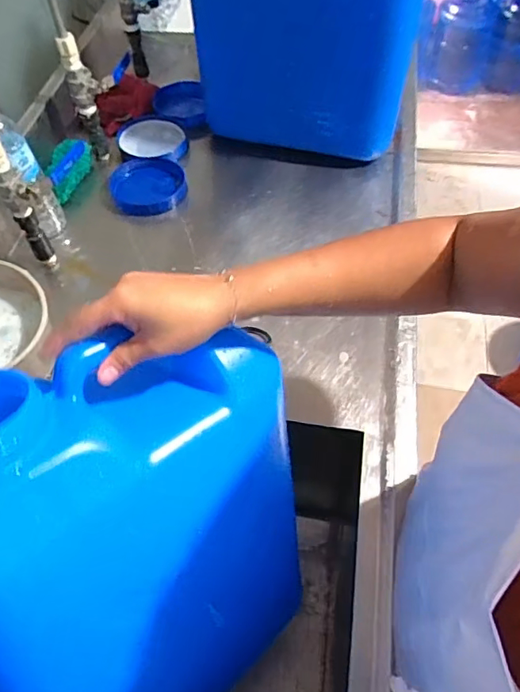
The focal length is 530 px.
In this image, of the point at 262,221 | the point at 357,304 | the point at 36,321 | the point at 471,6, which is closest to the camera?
the point at 357,304

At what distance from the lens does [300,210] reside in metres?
0.832

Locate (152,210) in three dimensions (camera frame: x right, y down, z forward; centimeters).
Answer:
(-16.7, -21.1, 82.0)

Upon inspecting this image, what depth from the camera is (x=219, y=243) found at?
79.6 centimetres

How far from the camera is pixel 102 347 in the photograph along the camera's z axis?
1.369 ft

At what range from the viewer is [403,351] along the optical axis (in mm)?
694

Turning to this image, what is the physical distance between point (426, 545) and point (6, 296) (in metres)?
0.551

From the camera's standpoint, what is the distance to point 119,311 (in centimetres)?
39.6

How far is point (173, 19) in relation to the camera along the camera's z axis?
1.278 meters

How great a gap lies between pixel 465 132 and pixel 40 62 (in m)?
2.105

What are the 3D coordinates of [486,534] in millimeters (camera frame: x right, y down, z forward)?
(126, 105, 294)

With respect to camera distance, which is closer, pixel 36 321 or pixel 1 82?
pixel 36 321

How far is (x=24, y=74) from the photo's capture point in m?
0.873

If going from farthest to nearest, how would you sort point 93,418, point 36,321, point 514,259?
point 36,321
point 93,418
point 514,259

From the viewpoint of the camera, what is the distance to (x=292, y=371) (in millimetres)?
672

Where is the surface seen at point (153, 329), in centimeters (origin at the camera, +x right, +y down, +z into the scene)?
(-8.2, -1.2, 40.3)

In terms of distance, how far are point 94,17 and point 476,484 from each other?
109.5cm

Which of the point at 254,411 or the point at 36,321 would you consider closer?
the point at 254,411

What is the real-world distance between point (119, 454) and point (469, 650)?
0.253 metres

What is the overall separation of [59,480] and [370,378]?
0.405m

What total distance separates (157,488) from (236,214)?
524 mm

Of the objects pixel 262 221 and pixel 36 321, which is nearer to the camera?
pixel 36 321

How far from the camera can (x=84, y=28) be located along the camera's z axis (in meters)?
1.056
